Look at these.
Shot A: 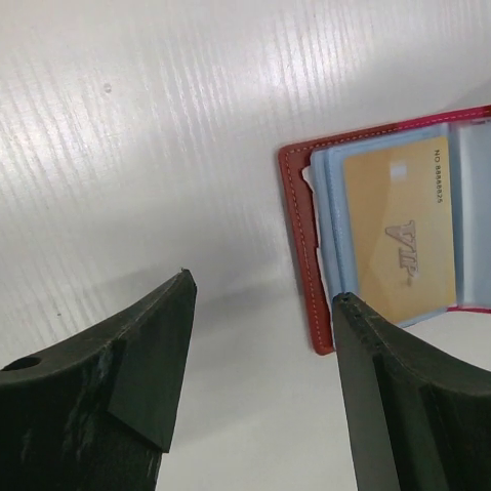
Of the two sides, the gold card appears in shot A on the right.
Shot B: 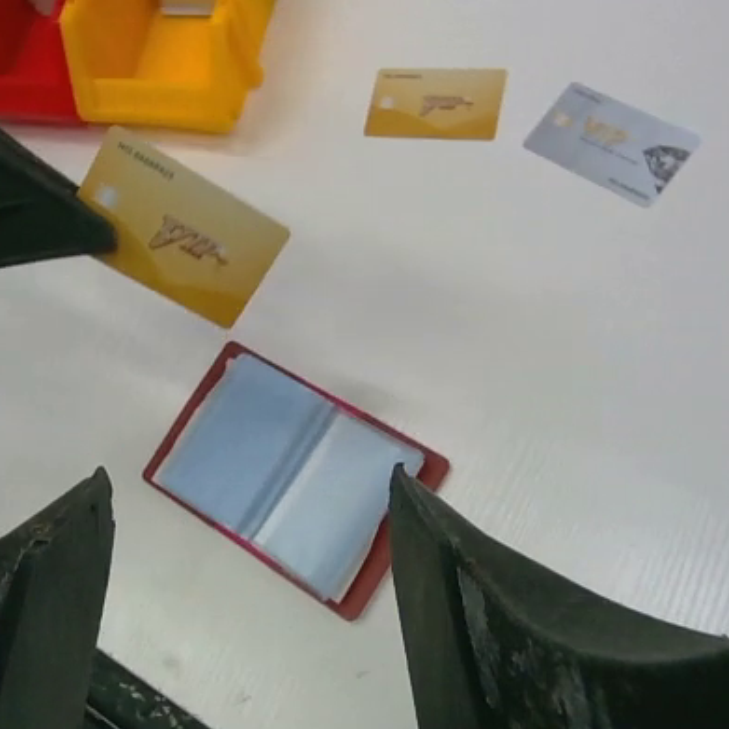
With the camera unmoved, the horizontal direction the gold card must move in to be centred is right.
